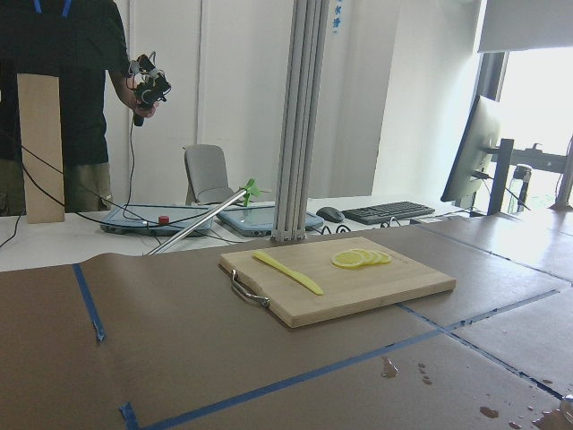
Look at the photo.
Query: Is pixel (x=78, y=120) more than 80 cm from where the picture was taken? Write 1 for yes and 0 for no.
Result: 1
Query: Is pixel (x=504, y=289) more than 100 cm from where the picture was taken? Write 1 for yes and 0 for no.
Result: 0
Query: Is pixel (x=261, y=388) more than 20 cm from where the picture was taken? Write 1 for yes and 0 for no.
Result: 1
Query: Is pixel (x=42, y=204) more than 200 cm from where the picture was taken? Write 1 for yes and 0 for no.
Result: 0
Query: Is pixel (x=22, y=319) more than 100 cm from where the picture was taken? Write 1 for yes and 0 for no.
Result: 0
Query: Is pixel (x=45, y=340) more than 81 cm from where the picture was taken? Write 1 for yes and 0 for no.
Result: 0
